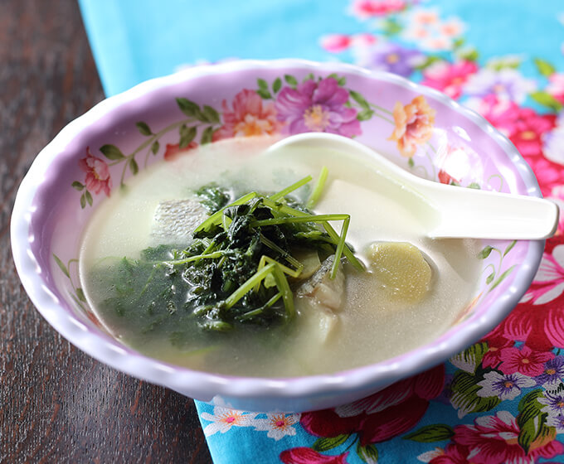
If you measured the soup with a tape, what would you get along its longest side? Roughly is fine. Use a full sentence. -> From one end to the other, the soup is roughly 0.15 m.
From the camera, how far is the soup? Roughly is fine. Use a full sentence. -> The camera is separated from the soup by 0.34 m.
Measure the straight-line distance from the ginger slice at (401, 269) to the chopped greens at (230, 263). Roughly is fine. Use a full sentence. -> The segment joining the ginger slice at (401, 269) and the chopped greens at (230, 263) has a length of 0.07 m.
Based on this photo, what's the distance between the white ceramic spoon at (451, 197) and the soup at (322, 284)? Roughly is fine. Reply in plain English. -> Straight-line distance, the white ceramic spoon at (451, 197) to the soup at (322, 284): 0.07 m.
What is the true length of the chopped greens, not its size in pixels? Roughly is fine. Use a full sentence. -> The overall length of the chopped greens works out to 0.10 m.
